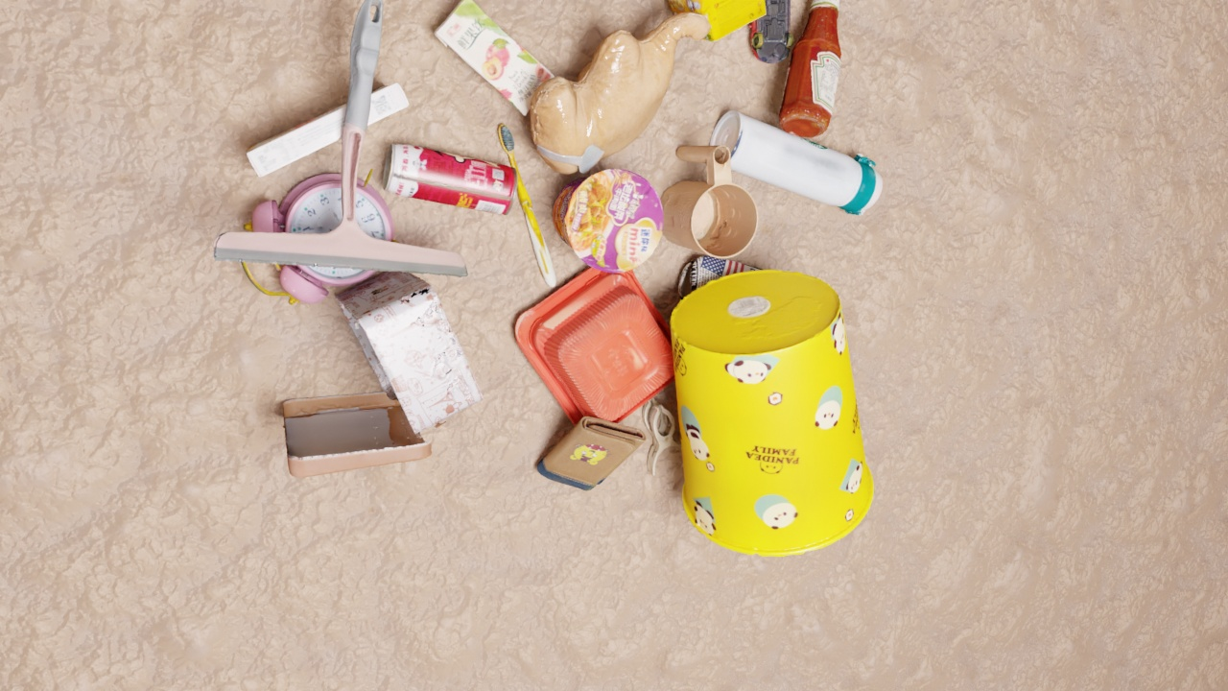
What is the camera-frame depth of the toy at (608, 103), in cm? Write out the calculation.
Edge pixels: (536, 149), (709, 23)
Real size across the view: about 23.0 cm
Size in the image = sqrt((709 - 536)^2 + (149 - 23)^2) = 214 px
Focal length: about 880 px
Depth = focal length * real size / size in the image = 880 * 23.0 / 214 = 94.6 cm
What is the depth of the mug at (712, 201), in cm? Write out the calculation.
Edge pixels: (710, 145), (711, 256)
Real size across the view: about 12.8 cm
Size in the image = sqrt((711 - 710)^2 + (256 - 145)^2) = 111 px
Depth = focal length * real size / size in the image = 880 * 12.8 / 111 = 101.5 cm
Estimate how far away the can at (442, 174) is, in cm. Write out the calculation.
Edge pixels: (388, 166), (515, 190)
Real size across the view: about 13.6 cm
Size in the image = sqrt((515 - 388)^2 + (190 - 166)^2) = 129 px
Depth = focal length * real size / size in the image = 880 * 13.6 / 129 = 92.8 cm
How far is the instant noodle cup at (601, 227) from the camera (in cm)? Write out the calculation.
Edge pixels: (553, 220), (663, 220)
Real size across the view: about 12.2 cm
Size in the image = 663 - 553 = 110 px
Depth = focal length * real size / size in the image = 880 * 12.2 / 110 = 97.6 cm
